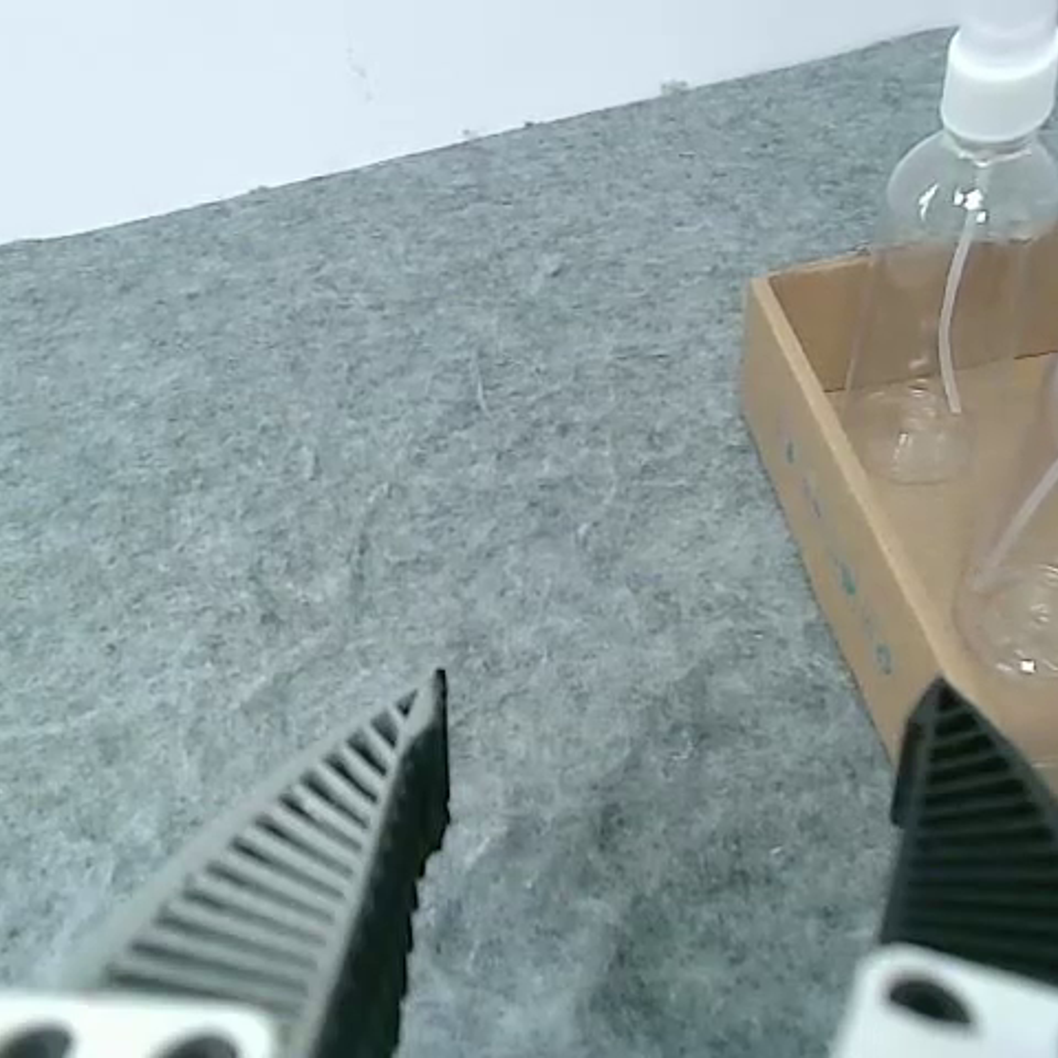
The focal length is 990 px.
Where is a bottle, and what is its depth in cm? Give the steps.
Pixel: (975, 199)
Opposite edges: (883, 211), (1037, 260)
Size in the image = √((1037 - 883)² + (260 - 211)²) = 162 px
Actual size ≈ 4.0 cm
Depth = focal length × actual size / size in the image = 990 × 4.0 / 162 = 24.4 cm
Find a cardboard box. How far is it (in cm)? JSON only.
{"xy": [887, 545], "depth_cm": 22.0}
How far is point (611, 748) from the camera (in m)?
0.252
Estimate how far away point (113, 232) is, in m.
0.455
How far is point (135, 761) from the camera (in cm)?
26.5
